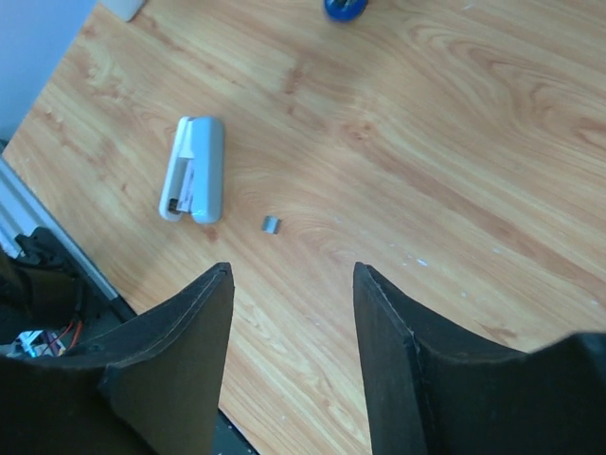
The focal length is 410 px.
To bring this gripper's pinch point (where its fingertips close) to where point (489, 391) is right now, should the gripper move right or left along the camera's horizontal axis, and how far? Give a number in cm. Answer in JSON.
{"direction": "right", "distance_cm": 3.1}

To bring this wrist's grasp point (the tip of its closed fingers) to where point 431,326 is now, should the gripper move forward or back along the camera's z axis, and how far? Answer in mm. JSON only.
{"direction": "back", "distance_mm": 61}

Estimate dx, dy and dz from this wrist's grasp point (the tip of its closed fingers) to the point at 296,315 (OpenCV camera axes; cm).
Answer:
(0.4, 5.9, 20.3)

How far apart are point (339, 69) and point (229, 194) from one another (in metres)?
0.157

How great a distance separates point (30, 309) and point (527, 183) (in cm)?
43.9

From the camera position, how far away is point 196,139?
0.386 m

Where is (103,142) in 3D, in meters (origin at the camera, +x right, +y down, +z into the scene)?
(-0.234, -0.100, 0.469)

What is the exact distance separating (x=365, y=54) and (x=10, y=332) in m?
0.402

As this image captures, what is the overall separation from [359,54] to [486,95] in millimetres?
117

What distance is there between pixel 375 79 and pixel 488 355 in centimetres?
33.4

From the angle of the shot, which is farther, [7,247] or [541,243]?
[7,247]

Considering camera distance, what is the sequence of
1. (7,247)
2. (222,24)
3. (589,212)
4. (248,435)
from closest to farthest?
(589,212) < (248,435) < (222,24) < (7,247)

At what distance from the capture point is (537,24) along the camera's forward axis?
1.055 feet

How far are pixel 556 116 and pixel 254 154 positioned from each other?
9.96 inches

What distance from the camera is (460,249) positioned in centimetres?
31.5

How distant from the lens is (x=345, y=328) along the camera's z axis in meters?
0.336

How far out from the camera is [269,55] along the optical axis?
40.6 centimetres

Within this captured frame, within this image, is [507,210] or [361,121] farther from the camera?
[361,121]

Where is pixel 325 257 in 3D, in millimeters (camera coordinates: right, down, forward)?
(19, 26, 352)

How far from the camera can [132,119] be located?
460 millimetres

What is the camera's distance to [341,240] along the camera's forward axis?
1.146ft

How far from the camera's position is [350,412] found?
0.324 metres

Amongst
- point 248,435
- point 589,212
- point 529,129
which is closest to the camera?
point 589,212

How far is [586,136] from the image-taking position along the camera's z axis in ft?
0.975

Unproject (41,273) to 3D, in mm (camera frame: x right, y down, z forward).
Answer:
(-262, 46, 396)

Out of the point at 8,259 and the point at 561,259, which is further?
the point at 8,259

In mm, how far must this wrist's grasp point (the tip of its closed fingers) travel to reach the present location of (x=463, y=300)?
210
